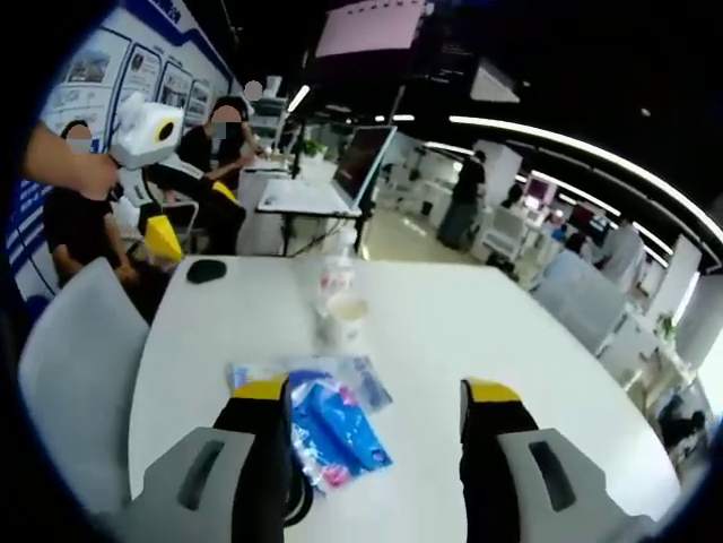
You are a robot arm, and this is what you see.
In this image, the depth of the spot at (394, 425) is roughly 291 millimetres.
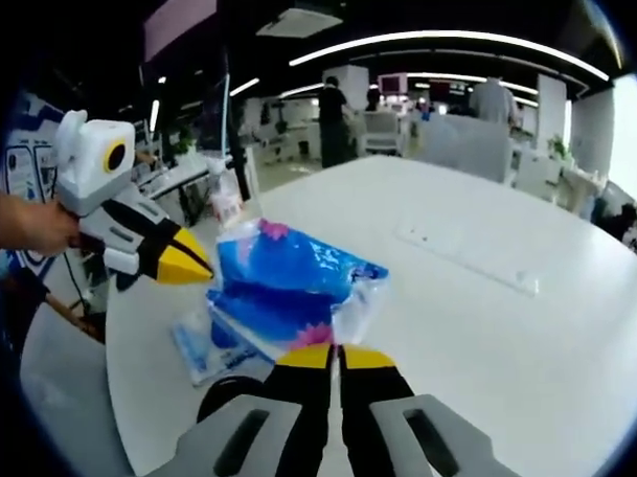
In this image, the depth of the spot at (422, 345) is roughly 212 millimetres.
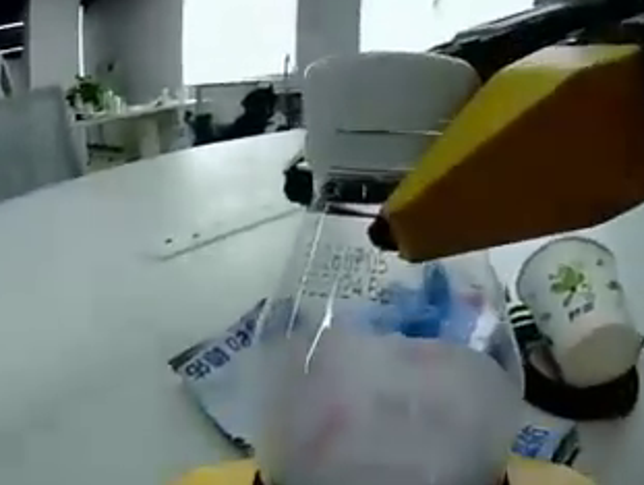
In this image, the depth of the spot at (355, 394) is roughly 70 millimetres.
